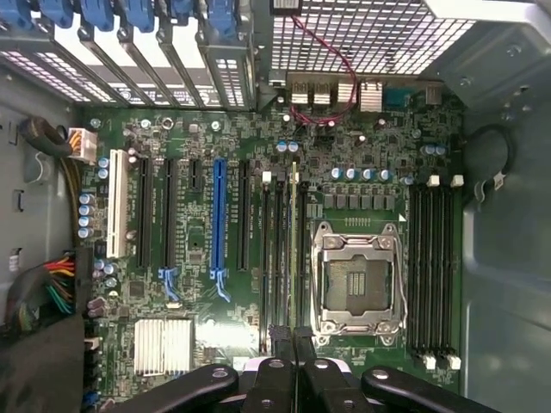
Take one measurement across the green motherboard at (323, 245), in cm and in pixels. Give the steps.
Real size ≈ 30.6 cm
Endpoints: (96, 252), (461, 242)
Size in the image = √((461 − 96)² + (252 − 242)²) = 365 px
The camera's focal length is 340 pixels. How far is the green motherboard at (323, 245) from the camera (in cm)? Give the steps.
Depth = focal length × real size / size in the image = 340 × 30.6 / 365 = 28.5 cm
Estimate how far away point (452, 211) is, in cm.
28.5
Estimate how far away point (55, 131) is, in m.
0.244
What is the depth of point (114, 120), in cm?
28.3
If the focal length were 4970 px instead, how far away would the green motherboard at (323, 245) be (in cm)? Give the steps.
Depth = focal length × real size / size in the image = 4970 × 30.6 / 365 = 416.7 cm
